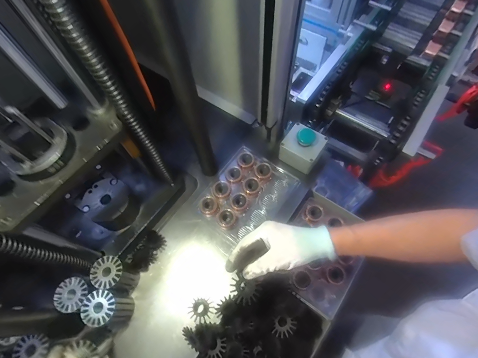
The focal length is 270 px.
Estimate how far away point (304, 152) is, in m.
0.553
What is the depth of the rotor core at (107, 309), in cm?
45.7
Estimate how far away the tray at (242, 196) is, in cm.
56.7
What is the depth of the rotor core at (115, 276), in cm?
48.3
